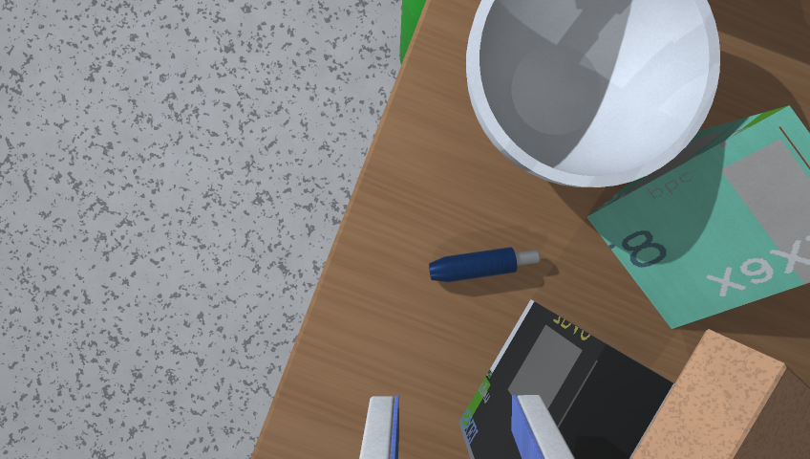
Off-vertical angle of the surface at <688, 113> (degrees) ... 4
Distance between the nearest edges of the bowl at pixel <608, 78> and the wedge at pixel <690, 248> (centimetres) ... 1.2
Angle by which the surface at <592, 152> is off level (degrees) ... 51
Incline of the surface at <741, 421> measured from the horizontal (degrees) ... 59
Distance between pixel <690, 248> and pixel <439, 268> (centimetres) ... 10.1
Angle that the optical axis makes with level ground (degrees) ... 88
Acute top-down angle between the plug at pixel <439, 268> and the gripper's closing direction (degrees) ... 7
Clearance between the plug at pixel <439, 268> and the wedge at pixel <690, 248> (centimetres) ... 2.7
